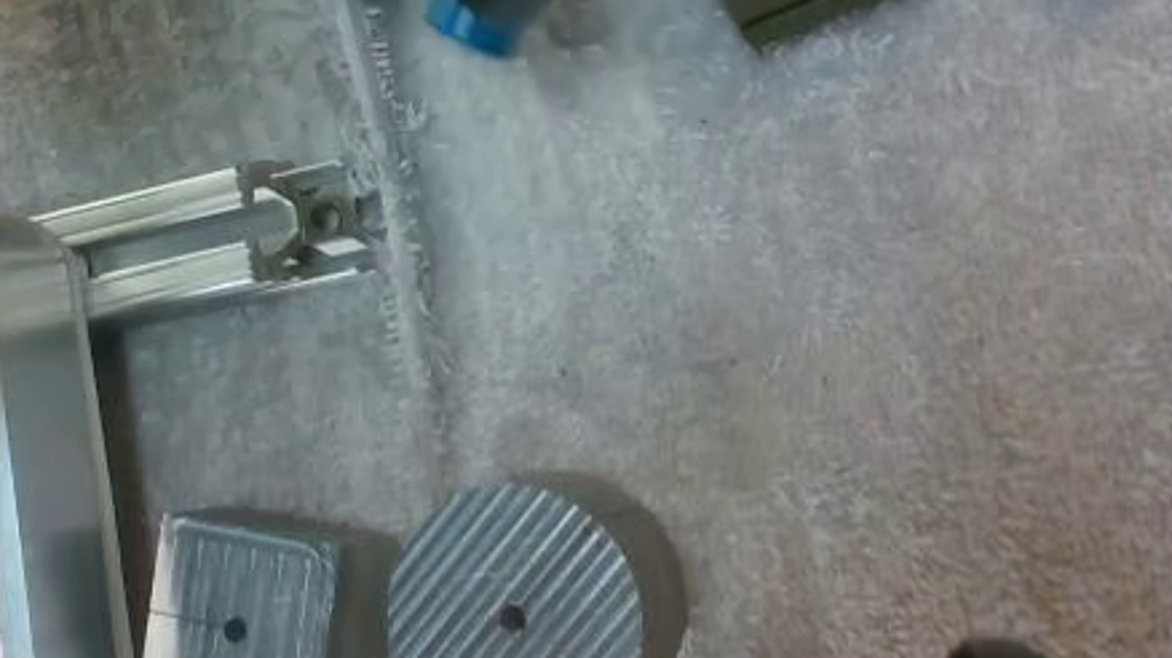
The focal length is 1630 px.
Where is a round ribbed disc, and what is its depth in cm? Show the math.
Pixel: (515, 603)
Edge pixels: (389, 623), (643, 623)
Span in the image = 643 - 389 = 254 px
True span ≈ 4.8 cm
Depth = focal length · true span / span in the image = 1630 · 4.8 / 254 = 30.8 cm
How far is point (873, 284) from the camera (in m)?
0.298
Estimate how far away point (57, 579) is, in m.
0.315
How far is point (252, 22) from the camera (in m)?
0.353
